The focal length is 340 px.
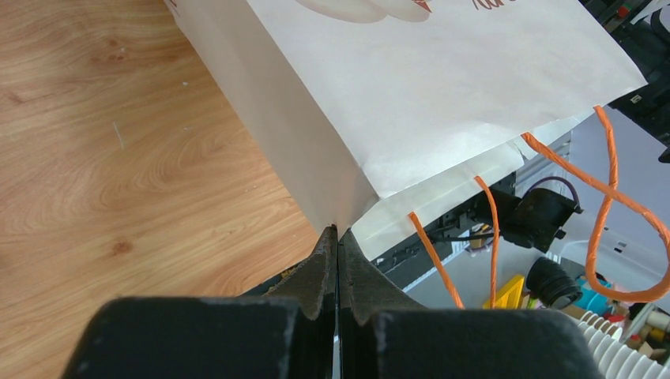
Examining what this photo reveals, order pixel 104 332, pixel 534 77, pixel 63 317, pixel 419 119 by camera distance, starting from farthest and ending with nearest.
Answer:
pixel 63 317 → pixel 534 77 → pixel 419 119 → pixel 104 332

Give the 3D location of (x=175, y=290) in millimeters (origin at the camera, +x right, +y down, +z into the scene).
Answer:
(-173, 102, 354)

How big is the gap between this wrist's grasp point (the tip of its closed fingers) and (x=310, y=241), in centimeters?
28.8

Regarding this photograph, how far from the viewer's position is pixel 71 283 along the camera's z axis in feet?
0.98

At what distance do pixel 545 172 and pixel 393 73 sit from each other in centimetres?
72.2

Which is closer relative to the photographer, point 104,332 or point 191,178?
point 104,332

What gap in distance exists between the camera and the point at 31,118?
0.25 meters

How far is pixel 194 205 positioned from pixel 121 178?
68mm

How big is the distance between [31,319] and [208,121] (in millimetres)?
229

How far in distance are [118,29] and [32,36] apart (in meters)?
0.05

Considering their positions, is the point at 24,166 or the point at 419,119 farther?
the point at 24,166

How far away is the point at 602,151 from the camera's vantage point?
694mm

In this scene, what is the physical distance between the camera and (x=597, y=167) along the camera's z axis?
71.5cm

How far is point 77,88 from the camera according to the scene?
0.862ft

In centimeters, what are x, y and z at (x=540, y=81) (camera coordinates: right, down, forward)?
(8.0, -4.5, 13.7)

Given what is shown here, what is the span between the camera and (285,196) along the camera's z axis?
393 mm

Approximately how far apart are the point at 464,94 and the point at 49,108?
300mm

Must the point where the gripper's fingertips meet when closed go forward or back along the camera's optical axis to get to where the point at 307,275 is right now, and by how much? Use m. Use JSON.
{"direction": "back", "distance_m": 0.059}

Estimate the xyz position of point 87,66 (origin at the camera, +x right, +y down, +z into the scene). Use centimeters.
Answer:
(-19.7, -9.8, 26.2)

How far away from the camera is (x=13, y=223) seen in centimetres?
26.6

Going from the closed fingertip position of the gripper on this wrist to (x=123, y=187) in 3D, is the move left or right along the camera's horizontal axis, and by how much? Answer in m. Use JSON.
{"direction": "left", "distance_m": 0.191}

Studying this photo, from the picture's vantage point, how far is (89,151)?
10.97 inches

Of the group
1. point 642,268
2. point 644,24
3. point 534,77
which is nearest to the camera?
point 534,77

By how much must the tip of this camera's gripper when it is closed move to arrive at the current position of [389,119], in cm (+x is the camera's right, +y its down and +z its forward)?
(1.7, -4.1, -4.1)

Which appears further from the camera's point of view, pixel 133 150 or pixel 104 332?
pixel 133 150

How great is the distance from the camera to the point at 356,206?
0.11 metres
